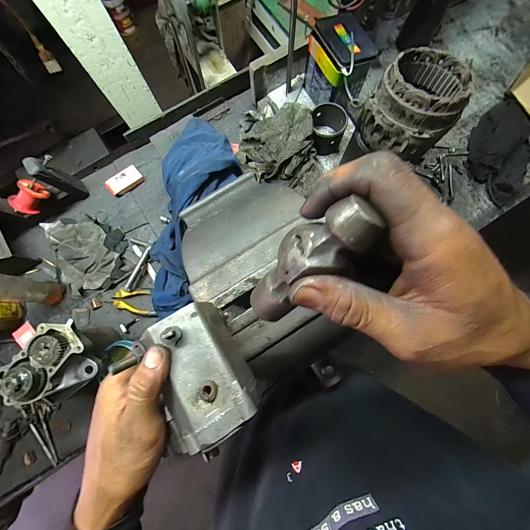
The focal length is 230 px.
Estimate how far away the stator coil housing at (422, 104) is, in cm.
36.4
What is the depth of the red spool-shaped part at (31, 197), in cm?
52.0
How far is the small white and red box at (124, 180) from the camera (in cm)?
60.2
